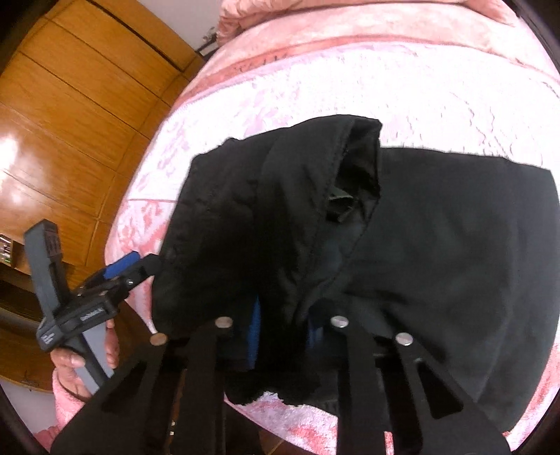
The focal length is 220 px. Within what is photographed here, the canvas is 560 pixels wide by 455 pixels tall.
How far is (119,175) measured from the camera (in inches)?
52.37

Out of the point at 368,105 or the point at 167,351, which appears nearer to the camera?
the point at 167,351

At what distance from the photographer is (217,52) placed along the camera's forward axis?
782mm

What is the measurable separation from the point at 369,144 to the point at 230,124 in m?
0.321

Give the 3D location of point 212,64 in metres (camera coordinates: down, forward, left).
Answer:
(-0.710, 0.686, 0.301)

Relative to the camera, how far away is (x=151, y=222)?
0.395 m

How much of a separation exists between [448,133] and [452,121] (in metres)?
0.023

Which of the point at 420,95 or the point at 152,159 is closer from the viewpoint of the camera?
the point at 420,95

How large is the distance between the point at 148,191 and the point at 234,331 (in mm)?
512

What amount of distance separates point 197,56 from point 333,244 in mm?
2534

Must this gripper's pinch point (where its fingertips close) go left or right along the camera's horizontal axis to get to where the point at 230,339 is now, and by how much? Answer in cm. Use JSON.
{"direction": "left", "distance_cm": 2.2}

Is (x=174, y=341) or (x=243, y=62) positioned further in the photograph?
(x=243, y=62)

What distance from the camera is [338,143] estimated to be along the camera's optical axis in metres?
0.115

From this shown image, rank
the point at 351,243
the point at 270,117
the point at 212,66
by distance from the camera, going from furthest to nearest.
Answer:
1. the point at 212,66
2. the point at 270,117
3. the point at 351,243

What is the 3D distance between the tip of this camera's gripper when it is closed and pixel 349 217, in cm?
5.9

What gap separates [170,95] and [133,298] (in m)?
1.961

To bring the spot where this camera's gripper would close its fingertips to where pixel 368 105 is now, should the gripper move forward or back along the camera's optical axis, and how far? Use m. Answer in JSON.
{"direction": "forward", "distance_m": 0.102}

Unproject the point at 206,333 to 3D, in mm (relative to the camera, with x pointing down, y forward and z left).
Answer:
(41, 74, 30)

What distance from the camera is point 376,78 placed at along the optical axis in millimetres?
239

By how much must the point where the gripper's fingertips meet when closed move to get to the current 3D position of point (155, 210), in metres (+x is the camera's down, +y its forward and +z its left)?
(-0.076, 0.274, 0.275)

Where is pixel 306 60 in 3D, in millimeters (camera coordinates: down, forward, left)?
(-341, 335, -48)

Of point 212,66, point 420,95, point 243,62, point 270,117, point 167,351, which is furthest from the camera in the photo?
point 212,66

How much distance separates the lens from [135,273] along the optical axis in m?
0.162

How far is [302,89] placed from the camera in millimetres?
303

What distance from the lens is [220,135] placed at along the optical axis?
1.199ft

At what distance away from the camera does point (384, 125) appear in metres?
0.213

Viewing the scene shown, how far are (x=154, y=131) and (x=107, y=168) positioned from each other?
52.9 centimetres
